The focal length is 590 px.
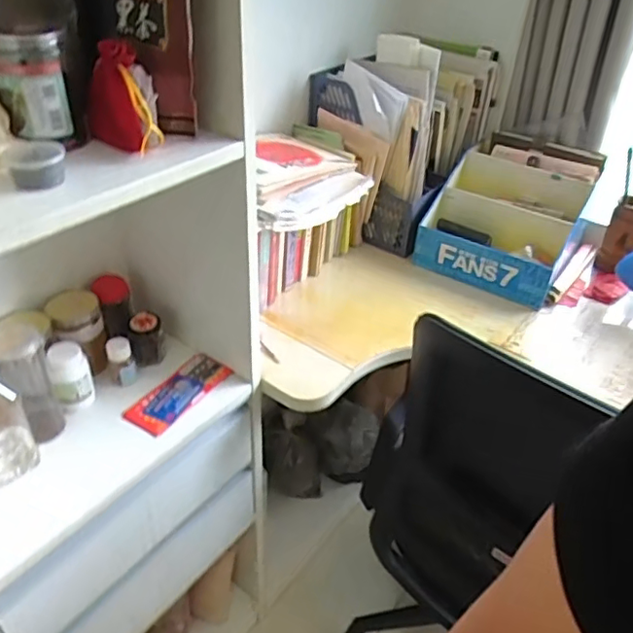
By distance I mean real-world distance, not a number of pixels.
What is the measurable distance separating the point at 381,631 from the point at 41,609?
31.69 inches

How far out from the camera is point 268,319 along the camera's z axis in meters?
1.028

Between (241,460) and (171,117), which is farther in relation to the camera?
(241,460)

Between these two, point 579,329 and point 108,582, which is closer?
point 108,582

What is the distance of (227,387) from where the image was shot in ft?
2.898

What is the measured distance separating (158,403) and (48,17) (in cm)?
50.0

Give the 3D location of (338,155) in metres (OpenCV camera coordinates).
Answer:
(0.041, -0.292, 1.057)

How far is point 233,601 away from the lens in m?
1.280

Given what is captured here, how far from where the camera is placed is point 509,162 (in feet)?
3.890

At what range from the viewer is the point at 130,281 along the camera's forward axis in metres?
0.985

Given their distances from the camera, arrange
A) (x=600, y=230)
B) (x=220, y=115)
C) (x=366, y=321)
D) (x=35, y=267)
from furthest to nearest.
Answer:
(x=600, y=230) > (x=366, y=321) > (x=35, y=267) > (x=220, y=115)

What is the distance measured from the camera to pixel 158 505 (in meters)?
0.838

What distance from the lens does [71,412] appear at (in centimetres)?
82.5

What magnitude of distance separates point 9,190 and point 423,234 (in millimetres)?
772

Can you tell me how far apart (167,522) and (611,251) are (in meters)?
0.971

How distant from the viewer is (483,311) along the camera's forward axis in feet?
3.603

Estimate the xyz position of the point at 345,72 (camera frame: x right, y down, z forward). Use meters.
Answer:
(0.054, -0.451, 1.079)

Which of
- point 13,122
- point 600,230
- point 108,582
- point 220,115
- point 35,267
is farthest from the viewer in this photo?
point 600,230

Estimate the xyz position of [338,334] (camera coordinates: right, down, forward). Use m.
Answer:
(0.041, 0.033, 1.069)

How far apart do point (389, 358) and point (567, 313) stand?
0.378 meters

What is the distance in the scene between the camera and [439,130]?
1216 millimetres

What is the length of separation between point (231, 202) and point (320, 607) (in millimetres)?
1031

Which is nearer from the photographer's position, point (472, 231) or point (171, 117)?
point (171, 117)
